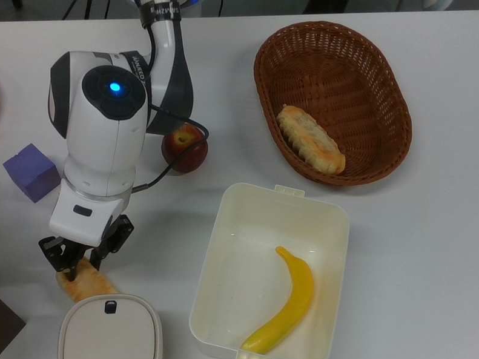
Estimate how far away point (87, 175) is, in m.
0.623
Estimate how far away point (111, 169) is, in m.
0.611
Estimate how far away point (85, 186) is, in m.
0.635
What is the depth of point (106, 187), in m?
0.637
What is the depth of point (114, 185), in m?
0.640
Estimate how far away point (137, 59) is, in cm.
66.7
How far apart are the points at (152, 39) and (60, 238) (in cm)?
29.4
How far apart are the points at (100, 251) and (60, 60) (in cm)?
27.8
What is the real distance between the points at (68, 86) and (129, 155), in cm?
11.0
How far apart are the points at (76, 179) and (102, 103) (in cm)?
11.4
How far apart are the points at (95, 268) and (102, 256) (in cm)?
3.9
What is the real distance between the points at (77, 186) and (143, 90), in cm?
14.0
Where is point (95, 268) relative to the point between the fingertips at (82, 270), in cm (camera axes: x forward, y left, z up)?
0.3, -2.0, 0.3
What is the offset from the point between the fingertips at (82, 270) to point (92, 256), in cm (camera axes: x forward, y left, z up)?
-0.2, -1.7, 2.3
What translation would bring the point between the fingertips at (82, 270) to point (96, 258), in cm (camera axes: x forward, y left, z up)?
-1.3, -2.5, 2.0
